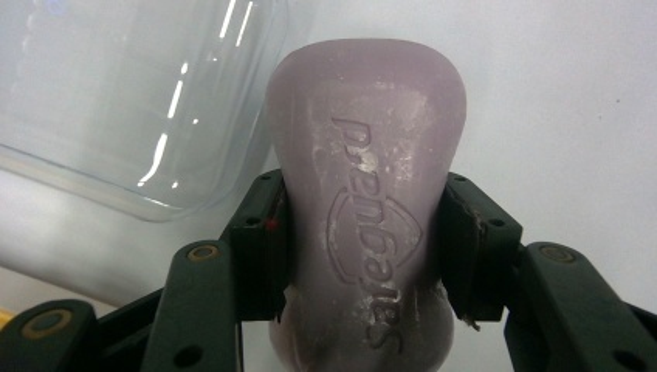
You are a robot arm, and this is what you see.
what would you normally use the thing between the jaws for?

it's normally used for washing your hands or body.

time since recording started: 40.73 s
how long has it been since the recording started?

40.73 seconds

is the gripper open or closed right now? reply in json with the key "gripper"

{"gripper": "closed"}

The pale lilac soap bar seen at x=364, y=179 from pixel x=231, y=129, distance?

6.6 cm

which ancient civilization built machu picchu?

machu picchu was built by the inca.

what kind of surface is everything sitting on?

it's a plain white surface.

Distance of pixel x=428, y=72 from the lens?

7.8 cm

